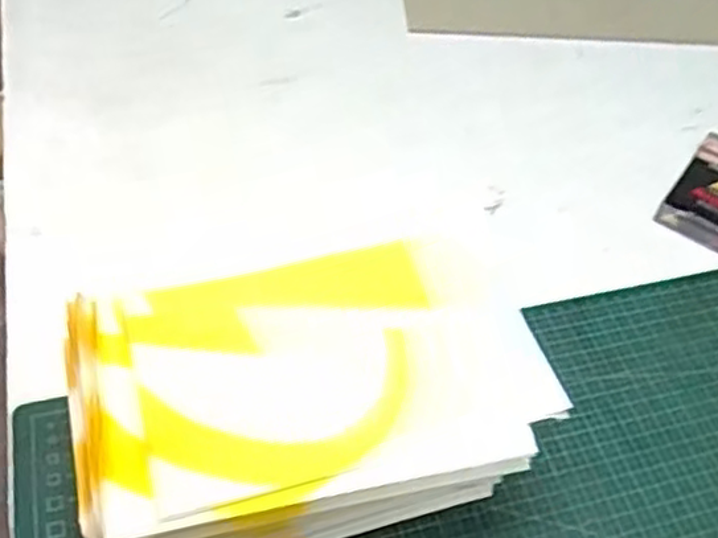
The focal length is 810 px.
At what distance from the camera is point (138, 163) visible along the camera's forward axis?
1.860 ft

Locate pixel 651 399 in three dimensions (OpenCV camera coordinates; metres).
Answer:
(0.172, 0.077, 0.473)

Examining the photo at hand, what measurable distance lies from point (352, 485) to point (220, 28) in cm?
48.1

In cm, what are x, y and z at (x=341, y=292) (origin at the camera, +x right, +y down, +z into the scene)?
(-0.8, 1.1, 38.9)

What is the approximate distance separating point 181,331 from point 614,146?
0.384 meters

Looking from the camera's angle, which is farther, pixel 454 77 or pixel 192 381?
pixel 454 77

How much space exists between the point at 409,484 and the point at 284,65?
41.8 centimetres

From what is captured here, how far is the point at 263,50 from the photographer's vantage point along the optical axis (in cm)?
67.0

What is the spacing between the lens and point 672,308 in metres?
0.516

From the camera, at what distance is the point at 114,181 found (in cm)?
56.5

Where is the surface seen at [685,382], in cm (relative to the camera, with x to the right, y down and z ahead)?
(19.6, 6.8, 48.1)

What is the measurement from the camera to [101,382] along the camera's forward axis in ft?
1.175

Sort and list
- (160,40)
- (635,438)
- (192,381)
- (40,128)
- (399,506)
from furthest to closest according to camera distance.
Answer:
(160,40) > (40,128) > (635,438) > (399,506) > (192,381)

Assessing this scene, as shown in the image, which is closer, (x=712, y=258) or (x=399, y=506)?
(x=399, y=506)

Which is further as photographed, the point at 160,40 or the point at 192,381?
the point at 160,40

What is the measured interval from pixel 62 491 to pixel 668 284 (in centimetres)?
38.7

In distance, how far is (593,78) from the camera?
664mm

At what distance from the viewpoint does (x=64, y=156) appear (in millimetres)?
589

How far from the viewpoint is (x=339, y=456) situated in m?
0.332

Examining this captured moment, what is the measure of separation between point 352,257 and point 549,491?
0.543 ft

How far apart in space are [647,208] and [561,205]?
6.1cm

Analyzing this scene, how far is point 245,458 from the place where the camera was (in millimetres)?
331

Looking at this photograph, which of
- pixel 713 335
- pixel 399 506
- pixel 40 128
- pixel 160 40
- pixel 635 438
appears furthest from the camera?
pixel 160 40
